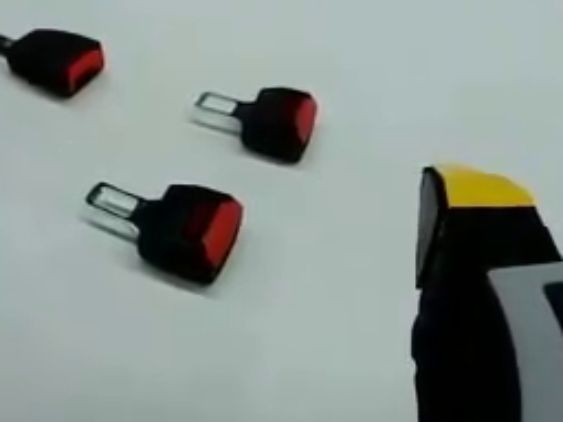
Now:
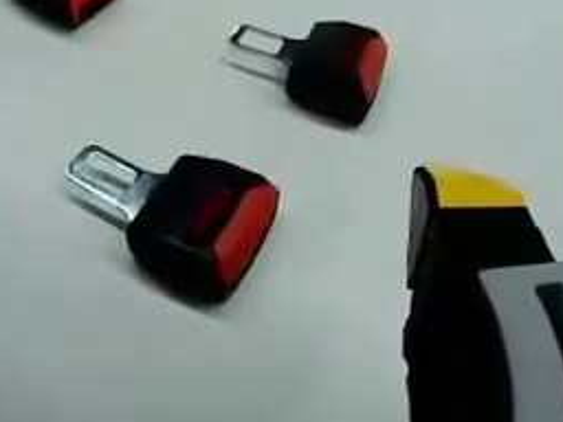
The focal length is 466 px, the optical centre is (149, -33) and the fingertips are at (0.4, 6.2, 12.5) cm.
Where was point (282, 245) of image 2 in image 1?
[248, 245]
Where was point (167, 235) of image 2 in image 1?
[168, 235]
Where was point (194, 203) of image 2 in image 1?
[187, 207]
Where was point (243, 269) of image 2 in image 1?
[222, 260]
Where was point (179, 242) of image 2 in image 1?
[177, 239]
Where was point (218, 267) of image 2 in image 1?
[207, 255]
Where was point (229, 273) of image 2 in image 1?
[214, 260]
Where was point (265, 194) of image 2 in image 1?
[233, 208]
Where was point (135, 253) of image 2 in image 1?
[142, 254]
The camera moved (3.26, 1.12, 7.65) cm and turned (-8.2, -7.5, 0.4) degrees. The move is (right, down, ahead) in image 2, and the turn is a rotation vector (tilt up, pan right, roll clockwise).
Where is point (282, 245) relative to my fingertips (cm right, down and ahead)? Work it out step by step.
Same point in image 1: (248, 245)
Lens distortion: too large to triangulate
Depth by eye: about 16.1 cm
Right of the camera: about 5.5 cm
Down from the camera: about 11.4 cm
Offset = (right, down, depth) - fingertips = (5.5, 11.4, 16.1) - (0.4, 6.2, 12.5) = (5.1, 5.2, 3.6) cm
If I closed now, would that point be between the fingertips? no
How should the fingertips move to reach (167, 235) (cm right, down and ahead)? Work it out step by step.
Same point in image 1: (168, 235)
Lens distortion: too large to triangulate
Depth by eye: about 14.7 cm
Right of the camera: about 0.6 cm
Down from the camera: about 9.6 cm
Offset = (right, down, depth) - fingertips = (0.6, 9.6, 14.7) - (0.4, 6.2, 12.5) = (0.2, 3.4, 2.2) cm
If I closed now, would that point be between the fingertips? no
